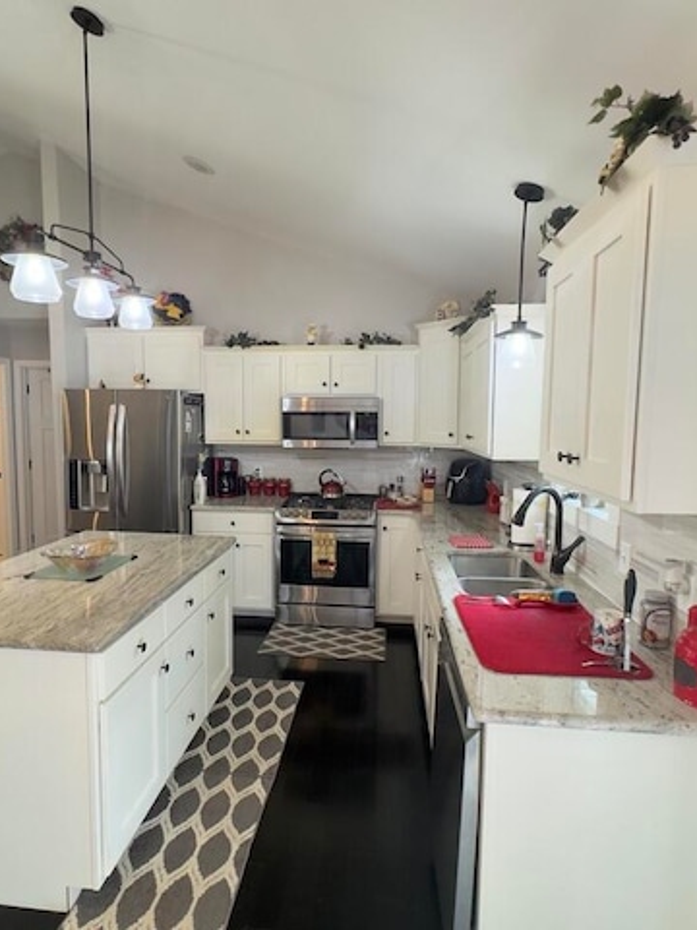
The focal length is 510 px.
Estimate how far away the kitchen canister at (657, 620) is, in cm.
158.4
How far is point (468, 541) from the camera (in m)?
2.78
